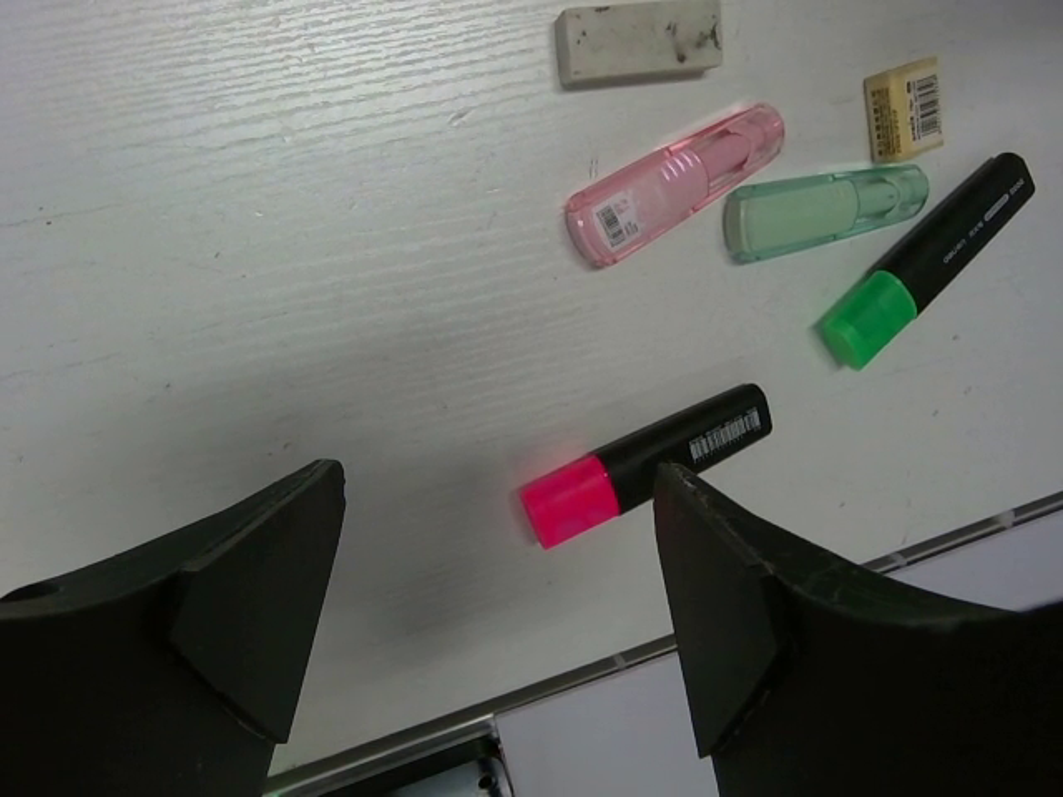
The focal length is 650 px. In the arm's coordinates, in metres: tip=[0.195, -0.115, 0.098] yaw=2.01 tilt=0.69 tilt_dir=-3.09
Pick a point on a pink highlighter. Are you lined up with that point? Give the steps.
Pink highlighter: at (633, 206)
Where the gripper would land if lowered straight down: (432, 390)
Offset right in the picture ≈ 0.067 m
Offset up in the picture ≈ 0.062 m
Picture right, in the arm's axes = (cos(yaw), sin(yaw)) = (cos(2.01), sin(2.01)) = (-0.425, 0.905)
Picture up, in the arm's axes = (-sin(yaw), cos(yaw)) = (-0.905, -0.425)
Move = offset right × picture right + offset up × picture up = 0.067 × (-0.425, 0.905) + 0.062 × (-0.905, -0.425) = (-0.085, 0.034) m
Goal = tip + move = (0.195, -0.115) + (-0.085, 0.034) = (0.110, -0.081) m
Length of the move = √((-0.085)² + 0.034²) = 0.092 m
Lined up (within 0.02 m)? 0.092 ≥ 0.02, so no
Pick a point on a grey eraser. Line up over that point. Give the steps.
Grey eraser: at (643, 40)
Where the gripper would land if lowered straight down: (432, 390)
Offset right in the picture ≈ 0.069 m
Offset up in the picture ≈ 0.114 m
Picture right, in the arm's axes = (cos(yaw), sin(yaw)) = (cos(2.01), sin(2.01)) = (-0.425, 0.905)
Picture up, in the arm's axes = (-sin(yaw), cos(yaw)) = (-0.905, -0.425)
Move = offset right × picture right + offset up × picture up = 0.069 × (-0.425, 0.905) + 0.114 × (-0.905, -0.425) = (-0.132, 0.014) m
Goal = tip + move = (0.195, -0.115) + (-0.132, 0.014) = (0.063, -0.101) m
Length of the move = √((-0.132)² + 0.014²) = 0.133 m
Lined up already (within 0.02 m)? 0.133 ≥ 0.02, so no
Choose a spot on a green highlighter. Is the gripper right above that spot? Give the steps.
Green highlighter: at (784, 216)
Where the gripper would land if lowered straight down: (432, 390)
Offset right in the picture ≈ 0.128 m
Offset up in the picture ≈ 0.060 m
Picture right, in the arm's axes = (cos(yaw), sin(yaw)) = (cos(2.01), sin(2.01)) = (-0.425, 0.905)
Picture up, in the arm's axes = (-sin(yaw), cos(yaw)) = (-0.905, -0.425)
Move = offset right × picture right + offset up × picture up = 0.128 × (-0.425, 0.905) + 0.060 × (-0.905, -0.425) = (-0.109, 0.090) m
Goal = tip + move = (0.195, -0.115) + (-0.109, 0.090) = (0.086, -0.025) m
Length of the move = √((-0.109)² + 0.090²) = 0.141 m
Lined up (within 0.02 m)? 0.141 ≥ 0.02, so no
